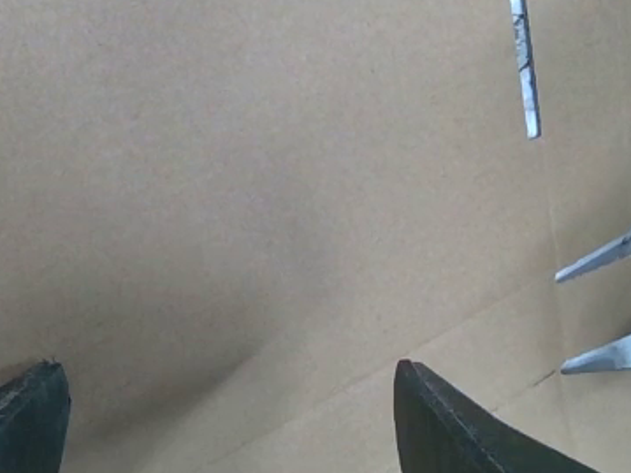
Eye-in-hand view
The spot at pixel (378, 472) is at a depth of 7.9 inches.
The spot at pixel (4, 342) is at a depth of 5.5 inches.
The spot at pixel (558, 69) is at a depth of 7.8 inches.
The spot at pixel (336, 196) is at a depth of 6.8 inches.
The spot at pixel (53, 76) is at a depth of 5.3 inches.
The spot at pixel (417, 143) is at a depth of 7.1 inches.
